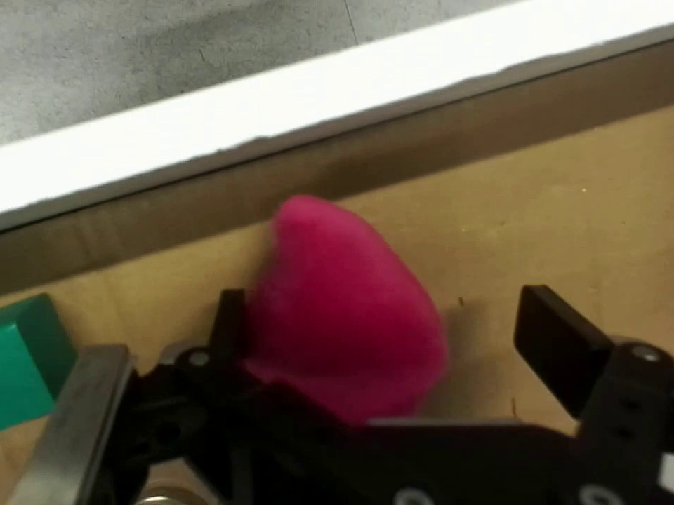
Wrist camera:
Q: Say the depth of the point at x=459, y=457. No need to be exact. Reply in plain English.
A: It's roughly 9 centimetres from the lens.
Q: Ranking the point at x=451, y=378 and the point at x=646, y=22 by distance from the camera, which comes out farther? Reply in plain English.
A: The point at x=451, y=378 is farther.
Q: Along the viewing direction, how far away is the point at x=79, y=390? No need to be exact. Reply in plain English.
A: Looks like 10 centimetres.
Q: How far are the point at x=38, y=423 and the point at x=23, y=339 from each other? No need to be exact. Reply in plain English.
A: They're about 5 centimetres apart.
Q: how far away is the point at x=23, y=339 from the camera in this shot
No need to be exact. Reply in plain English.
A: It's 15 centimetres away.
Q: depth check: the point at x=38, y=423 vs the point at x=603, y=381, which is farther
Reply in plain English.
A: The point at x=38, y=423 is the farther one.
Q: how far is it the point at x=459, y=457 to the point at x=451, y=378
No need to be exact. Reply in plain English.
A: 11 centimetres or so.
Q: Can you estimate how far the point at x=646, y=22 is from the point at x=603, y=381? No need to be exact. Reply in plain English.
A: Straight line: 8 centimetres.
